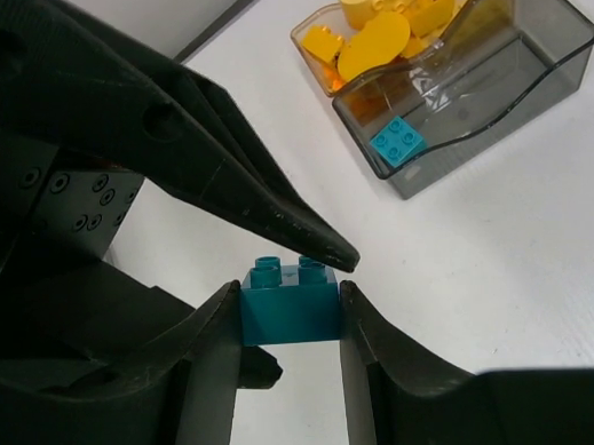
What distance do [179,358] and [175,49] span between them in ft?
1.96

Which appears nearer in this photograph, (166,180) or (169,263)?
(166,180)

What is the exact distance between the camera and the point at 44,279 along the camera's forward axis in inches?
5.37

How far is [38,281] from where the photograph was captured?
5.25 inches

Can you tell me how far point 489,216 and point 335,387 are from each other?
174mm

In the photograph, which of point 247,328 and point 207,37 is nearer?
point 247,328

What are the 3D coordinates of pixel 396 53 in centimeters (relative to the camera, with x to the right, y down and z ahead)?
(7.4, -12.5, 33.5)

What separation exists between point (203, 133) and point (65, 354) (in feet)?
0.21

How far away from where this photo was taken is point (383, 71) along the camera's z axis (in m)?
0.34

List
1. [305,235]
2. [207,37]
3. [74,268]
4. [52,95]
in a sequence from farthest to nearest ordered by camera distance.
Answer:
1. [207,37]
2. [74,268]
3. [305,235]
4. [52,95]

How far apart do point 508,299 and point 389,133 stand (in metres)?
0.15

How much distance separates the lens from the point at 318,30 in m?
0.36

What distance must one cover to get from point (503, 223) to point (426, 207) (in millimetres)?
58

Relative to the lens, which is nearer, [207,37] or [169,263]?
[169,263]

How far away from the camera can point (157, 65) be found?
12.3cm

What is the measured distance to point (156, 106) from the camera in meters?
0.10

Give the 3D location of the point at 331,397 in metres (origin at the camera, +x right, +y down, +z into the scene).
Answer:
(0.027, 0.136, 0.347)

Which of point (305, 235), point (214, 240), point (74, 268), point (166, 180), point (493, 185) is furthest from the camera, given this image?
point (214, 240)

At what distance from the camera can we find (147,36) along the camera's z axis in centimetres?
57.2

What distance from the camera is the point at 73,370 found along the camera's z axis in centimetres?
11.5

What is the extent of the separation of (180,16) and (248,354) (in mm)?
534

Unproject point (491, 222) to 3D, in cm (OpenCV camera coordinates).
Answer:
(14.3, 0.0, 32.9)

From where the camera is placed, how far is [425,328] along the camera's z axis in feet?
1.08
